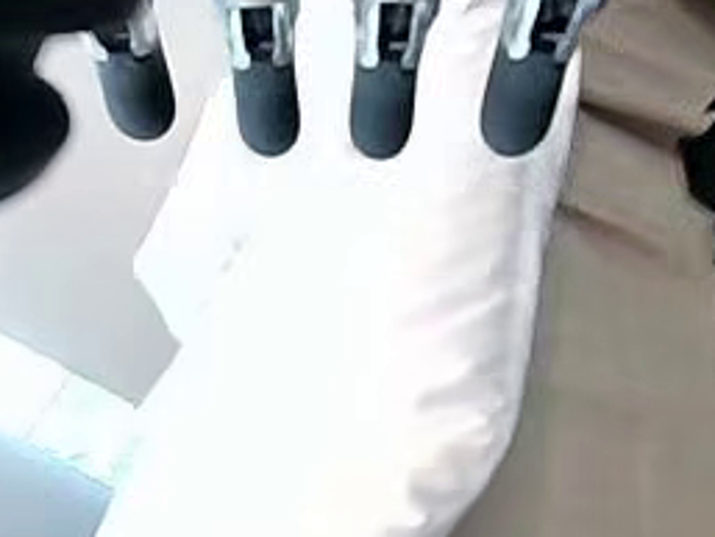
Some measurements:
depth from camera for the surface at column 418, row 466
Give it in inches.
About 17.7 inches.

Estimate the distance between the camera and the surface at column 619, row 307. Give it in inches.
About 27.4 inches.

From the camera, how far is the surface at column 468, row 173? Give it in inches.
About 23.3 inches.

Say the depth of the surface at column 607, row 45. Give it in inches.
About 40.0 inches.

